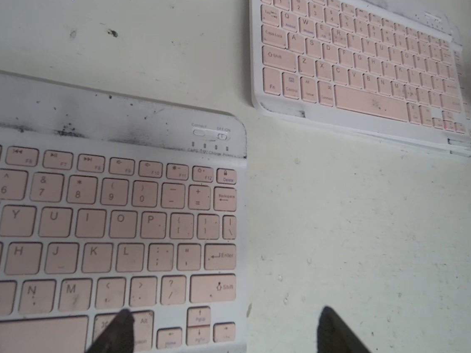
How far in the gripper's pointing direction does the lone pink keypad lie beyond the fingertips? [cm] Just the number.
4.9
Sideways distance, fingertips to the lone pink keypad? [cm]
9.5 to the left
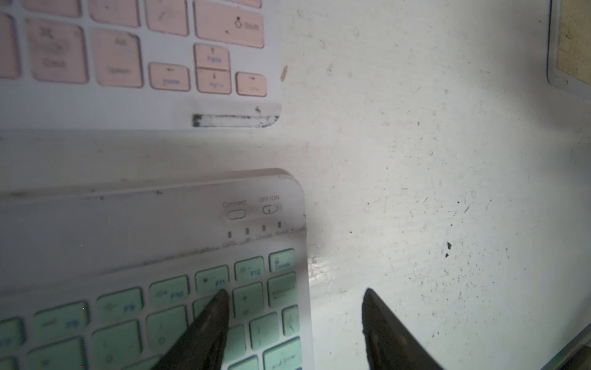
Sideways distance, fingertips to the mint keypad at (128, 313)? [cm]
6.0 to the left
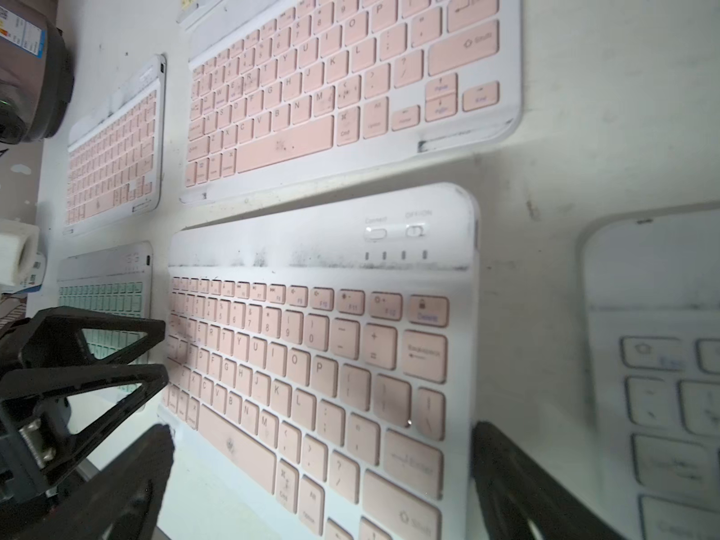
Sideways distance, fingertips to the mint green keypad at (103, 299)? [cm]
24.1 to the left
